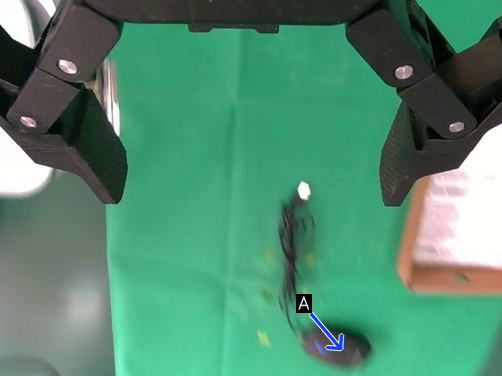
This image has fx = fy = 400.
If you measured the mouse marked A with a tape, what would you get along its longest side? 9.8 cm
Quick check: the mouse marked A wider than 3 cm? yep
